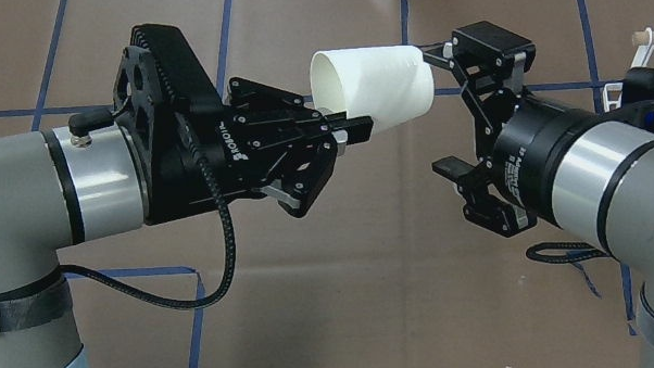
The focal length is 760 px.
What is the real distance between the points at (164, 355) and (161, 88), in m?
0.476
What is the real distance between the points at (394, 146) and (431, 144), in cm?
4.6
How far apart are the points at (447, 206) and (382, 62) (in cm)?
33.6
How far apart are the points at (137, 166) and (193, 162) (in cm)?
3.5
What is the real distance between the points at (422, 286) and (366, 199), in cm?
13.4
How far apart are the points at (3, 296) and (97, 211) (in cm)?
7.4
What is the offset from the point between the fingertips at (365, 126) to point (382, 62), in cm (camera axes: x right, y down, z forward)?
1.4, -4.9, -0.4
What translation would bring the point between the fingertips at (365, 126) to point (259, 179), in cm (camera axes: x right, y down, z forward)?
-7.1, 5.1, -7.4
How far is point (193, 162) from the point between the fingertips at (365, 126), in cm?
15.5
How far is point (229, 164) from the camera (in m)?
0.520
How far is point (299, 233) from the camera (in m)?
0.908
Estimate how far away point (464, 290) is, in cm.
86.6
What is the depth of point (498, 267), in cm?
87.2
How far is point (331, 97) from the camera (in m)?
0.644
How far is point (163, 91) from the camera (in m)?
0.443
